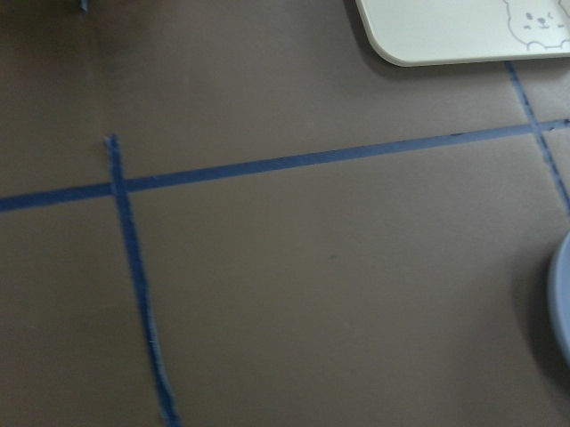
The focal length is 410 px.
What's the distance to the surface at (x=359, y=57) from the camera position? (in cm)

38.5

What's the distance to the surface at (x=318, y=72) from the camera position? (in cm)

36.9

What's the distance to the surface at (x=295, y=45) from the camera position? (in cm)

37.0

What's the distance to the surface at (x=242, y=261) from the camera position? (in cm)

30.8

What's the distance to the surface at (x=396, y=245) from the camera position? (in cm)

34.4

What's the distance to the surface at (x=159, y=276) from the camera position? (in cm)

29.0

